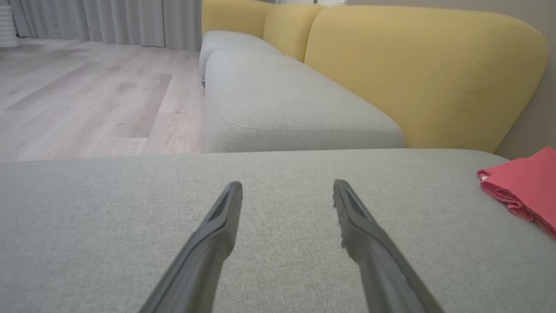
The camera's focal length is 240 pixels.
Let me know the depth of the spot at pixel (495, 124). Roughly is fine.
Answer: 67 cm
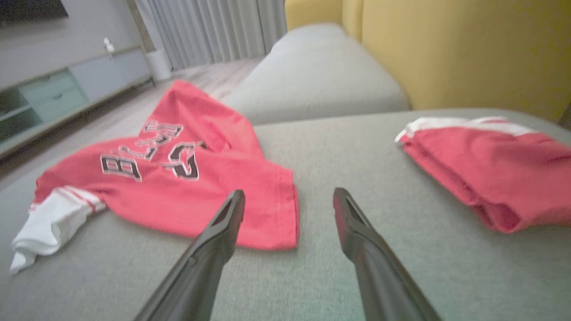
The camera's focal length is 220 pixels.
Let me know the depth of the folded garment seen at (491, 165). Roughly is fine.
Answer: 18 cm
